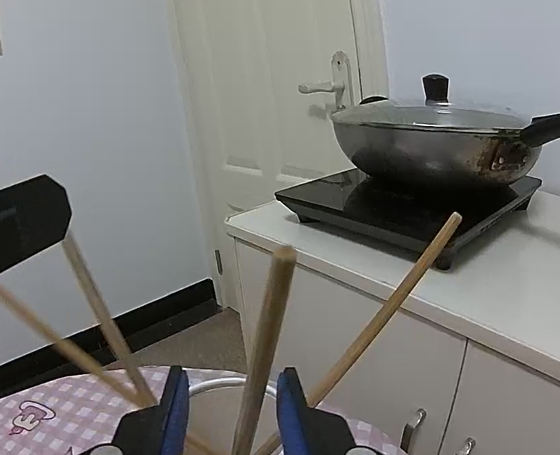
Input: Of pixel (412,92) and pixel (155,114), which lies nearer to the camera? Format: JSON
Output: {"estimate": "pixel (412,92)"}
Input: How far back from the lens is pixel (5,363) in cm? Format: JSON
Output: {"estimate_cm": 131.7}
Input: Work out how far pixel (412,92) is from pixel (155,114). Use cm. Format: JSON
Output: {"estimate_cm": 104.5}
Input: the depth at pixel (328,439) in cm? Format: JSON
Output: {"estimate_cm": 8.7}
